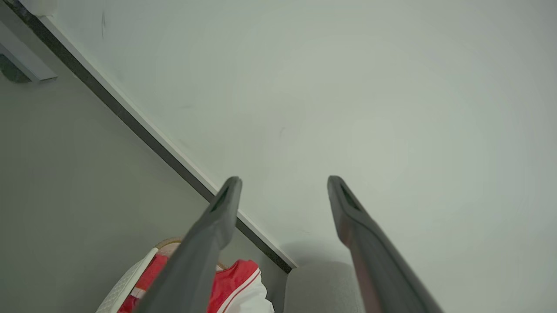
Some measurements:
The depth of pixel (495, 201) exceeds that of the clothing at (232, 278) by 15.5 cm.
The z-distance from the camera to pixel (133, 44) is 52.2 cm.
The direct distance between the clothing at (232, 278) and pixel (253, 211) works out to 30.5 cm.
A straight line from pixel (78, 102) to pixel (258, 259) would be 75.6 cm long.
